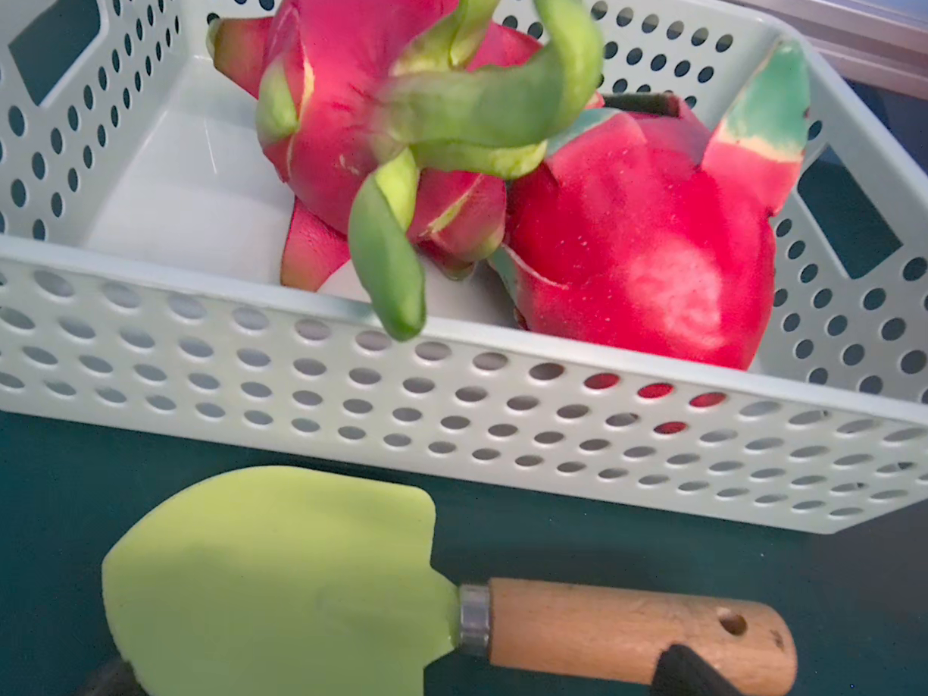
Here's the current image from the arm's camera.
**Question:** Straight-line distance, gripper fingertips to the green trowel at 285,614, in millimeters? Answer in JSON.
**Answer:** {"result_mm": 59}

